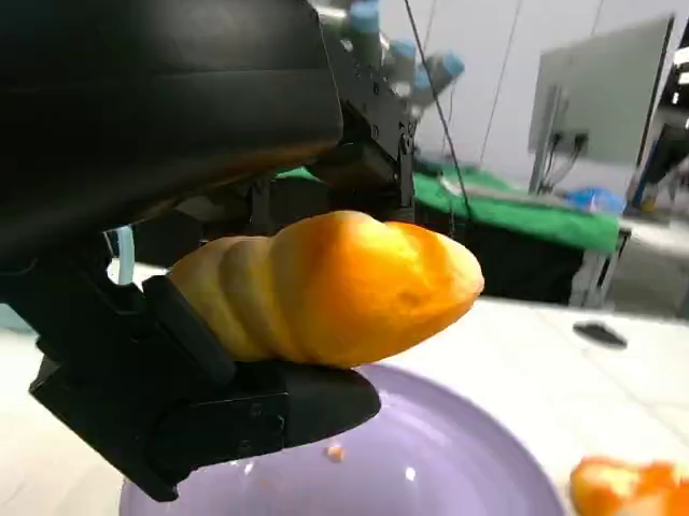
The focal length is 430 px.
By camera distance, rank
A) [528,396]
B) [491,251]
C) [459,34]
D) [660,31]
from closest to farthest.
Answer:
[528,396], [491,251], [660,31], [459,34]

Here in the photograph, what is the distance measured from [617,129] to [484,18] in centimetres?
111.0

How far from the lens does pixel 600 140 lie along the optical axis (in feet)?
3.893

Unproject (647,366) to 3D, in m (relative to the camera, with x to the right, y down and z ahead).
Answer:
(0.300, 0.108, 0.423)

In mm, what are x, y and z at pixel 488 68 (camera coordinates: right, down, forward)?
(651, -909, 1989)

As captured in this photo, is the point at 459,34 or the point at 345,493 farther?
the point at 459,34

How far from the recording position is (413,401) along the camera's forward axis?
27.7cm

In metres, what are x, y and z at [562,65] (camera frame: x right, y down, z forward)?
(0.677, -0.625, 1.339)

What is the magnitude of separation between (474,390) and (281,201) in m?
0.545

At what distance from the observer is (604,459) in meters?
0.222

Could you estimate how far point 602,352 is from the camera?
1.440 feet

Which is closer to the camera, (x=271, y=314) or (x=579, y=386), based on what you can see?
(x=271, y=314)

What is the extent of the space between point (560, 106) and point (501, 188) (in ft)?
1.658

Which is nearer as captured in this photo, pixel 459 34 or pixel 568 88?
pixel 568 88

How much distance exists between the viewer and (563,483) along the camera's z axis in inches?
9.62

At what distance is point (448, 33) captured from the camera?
1.944 m

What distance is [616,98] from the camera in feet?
3.721

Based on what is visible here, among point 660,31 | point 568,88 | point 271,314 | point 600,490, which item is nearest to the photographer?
point 271,314

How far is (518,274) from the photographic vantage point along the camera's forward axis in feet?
2.682

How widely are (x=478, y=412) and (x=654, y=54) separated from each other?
3.903 ft

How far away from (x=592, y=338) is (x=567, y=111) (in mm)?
1072

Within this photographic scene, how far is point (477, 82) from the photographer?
2.004 meters

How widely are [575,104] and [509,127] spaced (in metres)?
0.798
